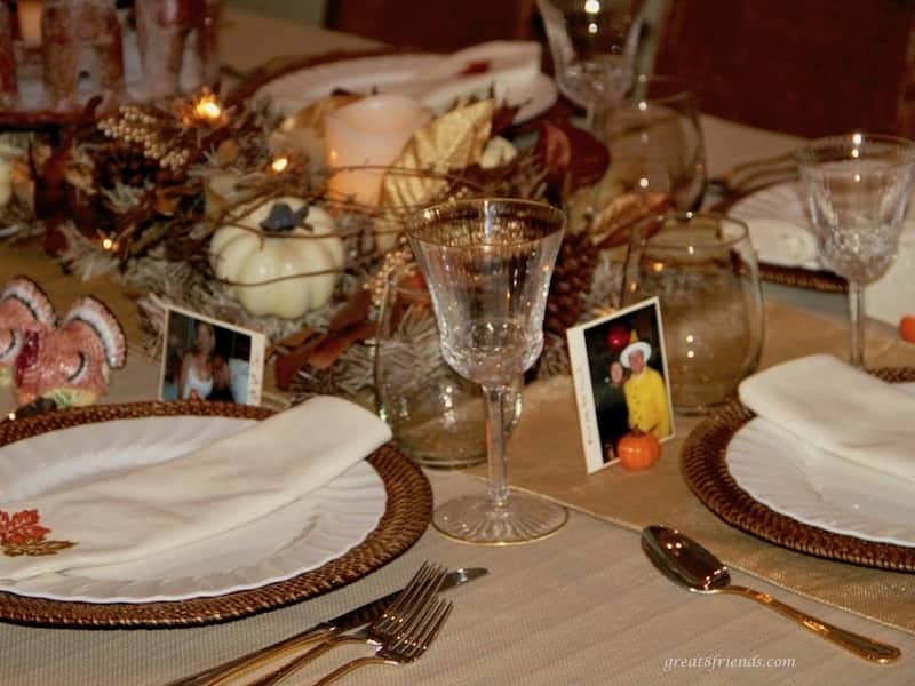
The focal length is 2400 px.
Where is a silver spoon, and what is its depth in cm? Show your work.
Location: (717, 580)
Edges: (642, 539), (891, 660)
Span in pixels = sqrt((891 - 642)^2 + (660 - 539)^2) = 277 px
True span ≈ 14.6 cm
Distance = focal length * true span / span in pixels = 2400 * 14.6 / 277 = 126.5 cm
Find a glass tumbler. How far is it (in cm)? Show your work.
Location: (427, 382)
Edges: (388, 274), (461, 467)
Span in pixels = sqrt((461 - 388)^2 + (467 - 274)^2) = 206 px
True span ≈ 12.1 cm
Distance = focal length * true span / span in pixels = 2400 * 12.1 / 206 = 141.0 cm
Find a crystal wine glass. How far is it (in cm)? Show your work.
Location: (492, 336)
Edges: (485, 199), (499, 542)
Span in pixels = sqrt((499 - 485)^2 + (542 - 199)^2) = 343 px
True span ≈ 18.6 cm
Distance = focal length * true span / span in pixels = 2400 * 18.6 / 343 = 130.1 cm
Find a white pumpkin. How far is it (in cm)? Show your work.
Location: (278, 261)
Edges: (209, 260), (342, 263)
Span in pixels = sqrt((342 - 209)^2 + (263 - 260)^2) = 133 px
True span ≈ 8.6 cm
Distance = focal length * true span / span in pixels = 2400 * 8.6 / 133 = 155.2 cm
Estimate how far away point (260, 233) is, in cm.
153.6
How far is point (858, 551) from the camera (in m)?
1.234
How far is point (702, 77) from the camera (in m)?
2.302
